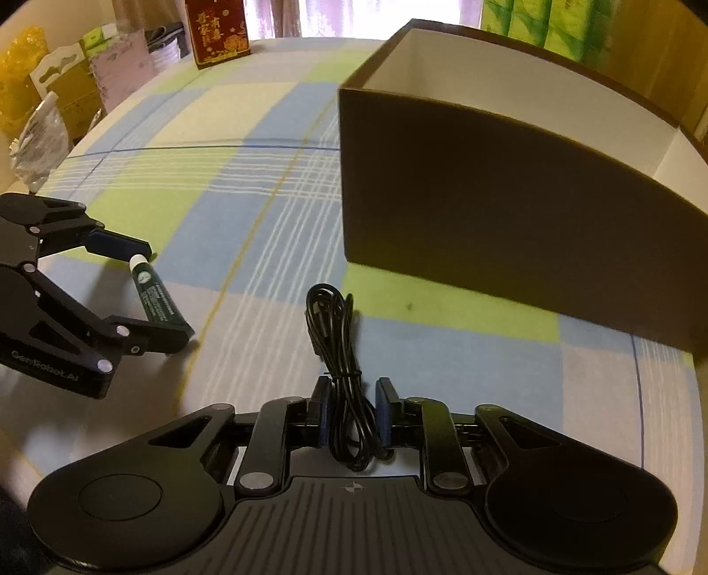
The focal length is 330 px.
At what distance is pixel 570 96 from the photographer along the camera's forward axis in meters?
0.243

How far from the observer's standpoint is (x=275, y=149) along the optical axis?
0.290 metres

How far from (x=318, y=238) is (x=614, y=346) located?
0.742 ft

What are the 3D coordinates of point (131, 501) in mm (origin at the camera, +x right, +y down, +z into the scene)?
(-40, 36, 43)

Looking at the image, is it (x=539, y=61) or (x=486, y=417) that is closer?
(x=486, y=417)

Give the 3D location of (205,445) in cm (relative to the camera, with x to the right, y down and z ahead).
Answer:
(-3.4, 3.2, 6.6)

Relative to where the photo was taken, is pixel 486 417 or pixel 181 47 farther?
pixel 181 47

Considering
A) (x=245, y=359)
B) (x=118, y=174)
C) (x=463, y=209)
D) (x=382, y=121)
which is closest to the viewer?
(x=382, y=121)

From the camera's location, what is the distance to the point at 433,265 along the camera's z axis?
19.3 centimetres

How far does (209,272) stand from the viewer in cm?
21.2

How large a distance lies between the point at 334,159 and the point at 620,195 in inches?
9.24

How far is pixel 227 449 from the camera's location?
0.252 ft

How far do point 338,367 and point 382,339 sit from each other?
4.8 cm

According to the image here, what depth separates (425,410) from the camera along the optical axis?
89 mm

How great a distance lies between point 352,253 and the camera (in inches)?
8.12

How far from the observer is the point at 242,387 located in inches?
6.72

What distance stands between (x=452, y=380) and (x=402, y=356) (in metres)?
0.031

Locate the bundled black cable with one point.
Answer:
[341,354]
